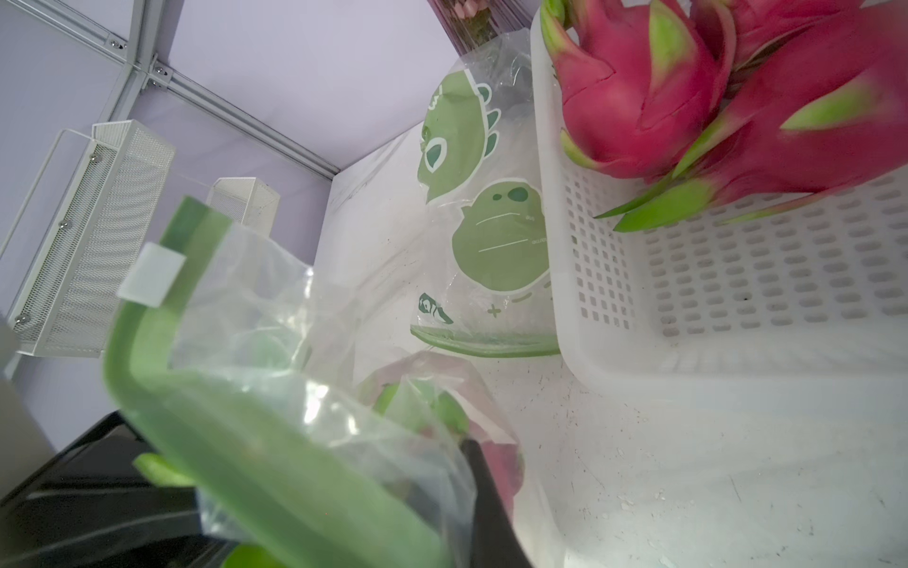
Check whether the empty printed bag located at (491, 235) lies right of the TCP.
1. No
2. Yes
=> 2
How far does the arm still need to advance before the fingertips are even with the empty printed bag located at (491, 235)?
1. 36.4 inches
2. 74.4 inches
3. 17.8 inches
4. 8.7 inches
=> 4
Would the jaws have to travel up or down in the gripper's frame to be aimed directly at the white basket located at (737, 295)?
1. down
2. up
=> 1
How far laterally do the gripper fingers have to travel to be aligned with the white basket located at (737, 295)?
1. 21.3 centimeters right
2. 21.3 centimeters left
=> 1
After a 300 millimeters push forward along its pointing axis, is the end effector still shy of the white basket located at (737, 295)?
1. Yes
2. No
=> 2
